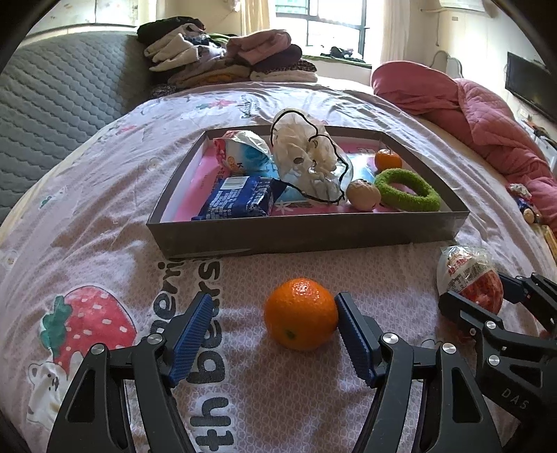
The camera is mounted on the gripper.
From the viewpoint of this photo, pixel [312, 120] is 19.8 cm away.
The z-distance from the camera to pixel [401, 224] is 15.1 cm.
A straight line from pixel [312, 120] to pixel [401, 224] would be 13.7 cm long.
The z-distance from the camera to pixel [441, 198] is 19.4 cm.
From where the picture was taken, pixel [439, 158] is about 31.8 cm away.
Along the camera's viewing axis, pixel [378, 93] is 66.1 cm out.
Of pixel [197, 327] and pixel [197, 217], the more distant from the viewpoint is pixel [197, 217].
